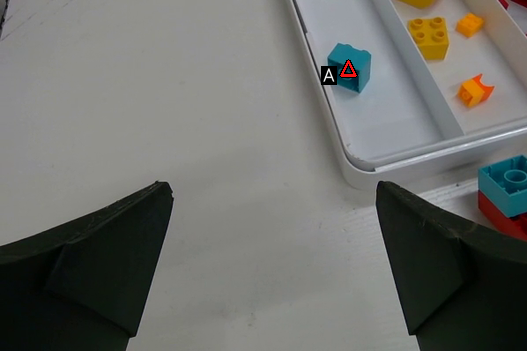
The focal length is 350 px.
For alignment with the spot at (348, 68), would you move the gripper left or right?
right

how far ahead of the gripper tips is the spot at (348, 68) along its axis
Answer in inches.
approx. 6.0 inches

